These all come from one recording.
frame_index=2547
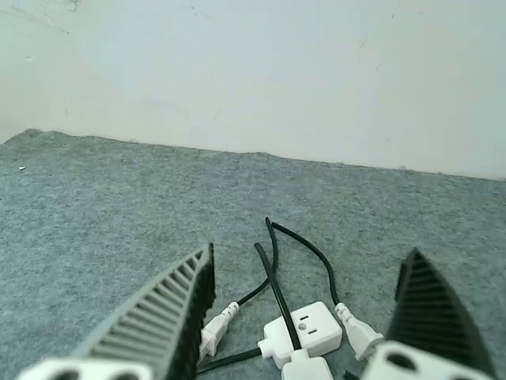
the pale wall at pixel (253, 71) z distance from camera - 516 millimetres
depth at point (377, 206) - 471 millimetres
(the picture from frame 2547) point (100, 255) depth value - 399 millimetres
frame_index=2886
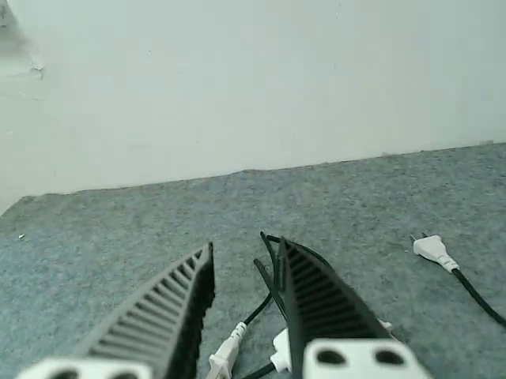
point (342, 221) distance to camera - 372 millimetres
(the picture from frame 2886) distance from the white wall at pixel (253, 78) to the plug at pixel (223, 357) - 313 millimetres
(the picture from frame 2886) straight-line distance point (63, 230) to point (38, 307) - 134 millimetres
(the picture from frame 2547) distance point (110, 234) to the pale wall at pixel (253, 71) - 296 millimetres
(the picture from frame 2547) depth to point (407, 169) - 552 millimetres
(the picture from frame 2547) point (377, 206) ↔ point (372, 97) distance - 154 millimetres
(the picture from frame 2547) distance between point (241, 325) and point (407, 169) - 376 millimetres
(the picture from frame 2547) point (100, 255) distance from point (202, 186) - 164 millimetres
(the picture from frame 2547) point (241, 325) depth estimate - 318 millimetres
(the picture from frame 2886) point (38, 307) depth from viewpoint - 352 millimetres
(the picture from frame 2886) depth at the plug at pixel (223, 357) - 250 millimetres
